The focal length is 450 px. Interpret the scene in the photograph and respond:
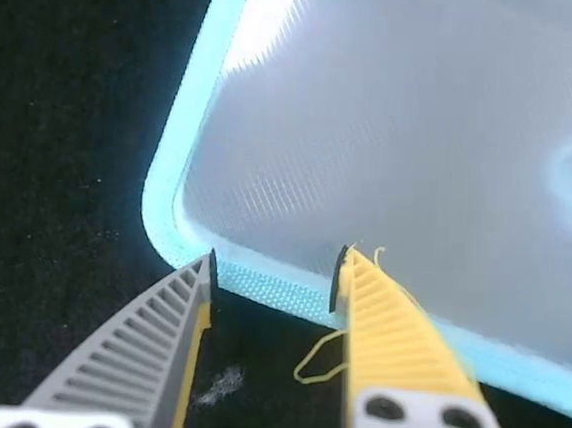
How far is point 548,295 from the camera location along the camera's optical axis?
161 millimetres

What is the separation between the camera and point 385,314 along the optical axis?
0.348 feet

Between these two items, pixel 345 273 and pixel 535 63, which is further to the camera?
pixel 535 63

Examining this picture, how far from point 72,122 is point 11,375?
83 millimetres

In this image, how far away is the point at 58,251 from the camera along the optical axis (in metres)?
0.144

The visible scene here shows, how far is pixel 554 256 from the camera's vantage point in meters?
0.162

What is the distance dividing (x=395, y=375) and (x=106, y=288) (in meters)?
0.098

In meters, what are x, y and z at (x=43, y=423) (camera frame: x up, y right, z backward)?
(-0.033, -0.038, -0.070)

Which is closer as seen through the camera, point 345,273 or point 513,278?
point 345,273

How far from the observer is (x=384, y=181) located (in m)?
0.154

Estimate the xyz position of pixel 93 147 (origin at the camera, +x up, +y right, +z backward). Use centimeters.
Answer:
(2.2, -6.4, -14.6)

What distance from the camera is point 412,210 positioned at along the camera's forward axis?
0.155m

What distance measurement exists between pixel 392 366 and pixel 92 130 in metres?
0.117

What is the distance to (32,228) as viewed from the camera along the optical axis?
143mm

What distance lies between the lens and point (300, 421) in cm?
15.3

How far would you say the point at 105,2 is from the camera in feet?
0.490

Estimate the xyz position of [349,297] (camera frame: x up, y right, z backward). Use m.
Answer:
(-0.021, 0.016, -0.115)

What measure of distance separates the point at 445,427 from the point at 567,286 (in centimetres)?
11.2

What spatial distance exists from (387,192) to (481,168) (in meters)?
0.034

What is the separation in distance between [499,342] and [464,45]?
103mm
